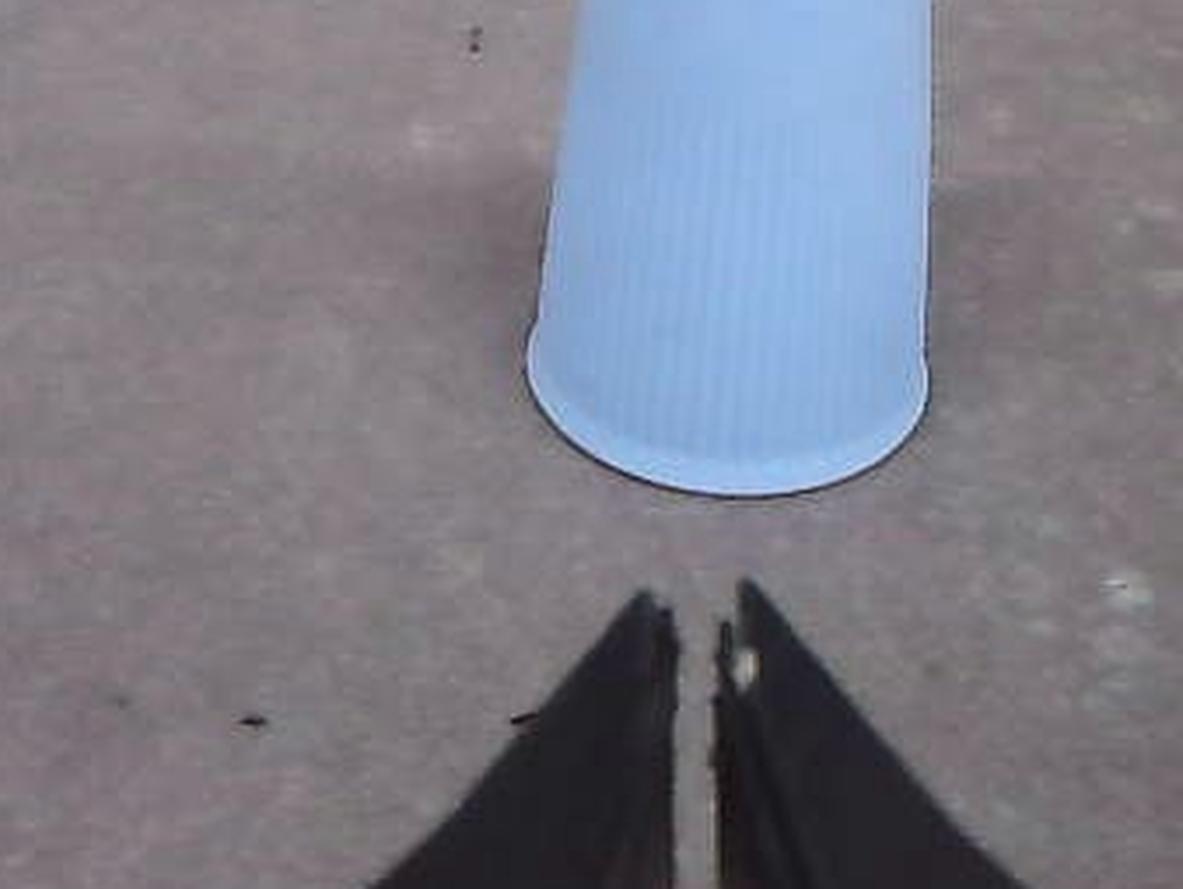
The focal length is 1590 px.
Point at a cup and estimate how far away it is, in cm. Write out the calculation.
Position in the image: (726, 341)
Edges: (561, 152), (929, 158)
Apparent size = sqrt((929 - 561)**2 + (158 - 152)**2) = 368 px
Actual size ~ 6.8 cm
Depth = focal length * actual size / apparent size = 1590 * 6.8 / 368 = 29.4 cm
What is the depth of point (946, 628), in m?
0.276
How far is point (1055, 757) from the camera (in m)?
0.253
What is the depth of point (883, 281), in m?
0.294
